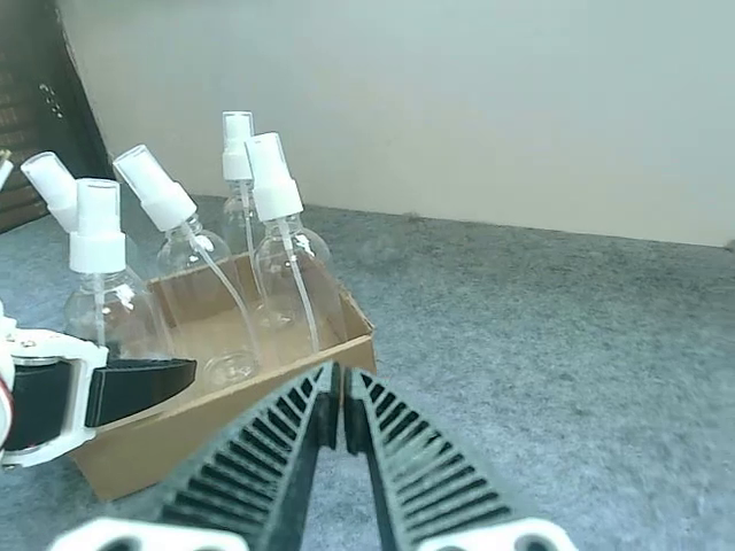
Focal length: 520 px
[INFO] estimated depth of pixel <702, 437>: 9.8 in
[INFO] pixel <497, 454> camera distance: 10.1 in
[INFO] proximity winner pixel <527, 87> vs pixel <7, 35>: pixel <527, 87>
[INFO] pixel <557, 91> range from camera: 15.5 in
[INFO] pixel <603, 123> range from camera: 15.4 in
